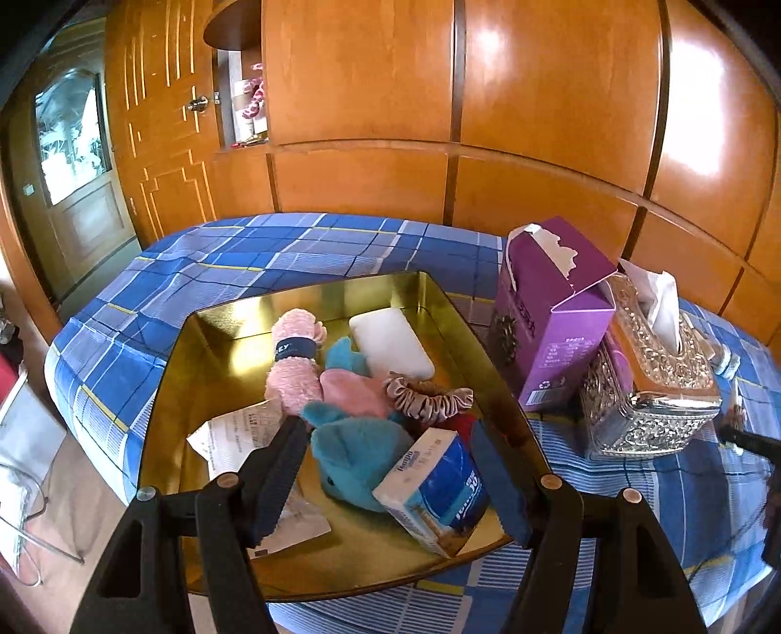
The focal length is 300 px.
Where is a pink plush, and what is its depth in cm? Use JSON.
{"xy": [356, 395], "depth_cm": 21.2}
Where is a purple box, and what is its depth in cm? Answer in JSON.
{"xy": [554, 313], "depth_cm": 16.5}
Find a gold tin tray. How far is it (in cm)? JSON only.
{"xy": [223, 350], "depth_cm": 30.3}
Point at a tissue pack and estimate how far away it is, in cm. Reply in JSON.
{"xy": [435, 494], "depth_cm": 13.5}
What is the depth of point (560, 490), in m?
0.07
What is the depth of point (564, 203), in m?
0.43
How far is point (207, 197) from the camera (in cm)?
102.3
